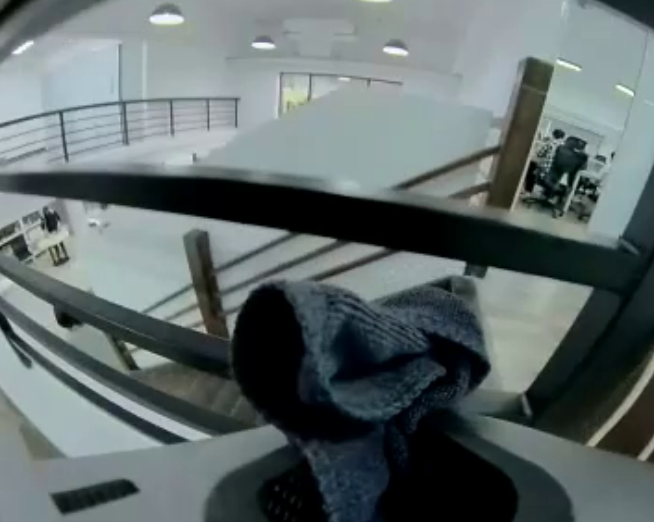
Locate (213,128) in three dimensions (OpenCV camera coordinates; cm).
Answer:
(-305.9, -342.6, 714.5)

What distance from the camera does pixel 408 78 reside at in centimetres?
580.8

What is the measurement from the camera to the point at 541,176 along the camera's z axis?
128.55 inches

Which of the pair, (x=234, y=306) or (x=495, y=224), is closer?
(x=495, y=224)

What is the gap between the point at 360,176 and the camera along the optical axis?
5.318 ft

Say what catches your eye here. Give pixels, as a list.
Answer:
- cloth (360,365)

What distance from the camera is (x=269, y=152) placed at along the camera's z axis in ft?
5.805

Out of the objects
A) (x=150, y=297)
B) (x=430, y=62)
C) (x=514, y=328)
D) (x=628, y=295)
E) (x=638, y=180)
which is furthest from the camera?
(x=430, y=62)

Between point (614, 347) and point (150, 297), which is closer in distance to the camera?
point (614, 347)

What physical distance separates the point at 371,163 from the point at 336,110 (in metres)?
0.366

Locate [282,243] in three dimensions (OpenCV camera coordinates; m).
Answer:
(-0.309, -0.122, 1.990)

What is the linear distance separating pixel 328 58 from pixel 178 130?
12.629ft

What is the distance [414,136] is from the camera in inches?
55.79

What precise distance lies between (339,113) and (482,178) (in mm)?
886

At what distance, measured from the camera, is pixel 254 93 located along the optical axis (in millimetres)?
7334

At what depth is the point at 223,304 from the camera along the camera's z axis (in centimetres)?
249.3

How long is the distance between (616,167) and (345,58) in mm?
6122

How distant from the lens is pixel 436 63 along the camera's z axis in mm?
5156
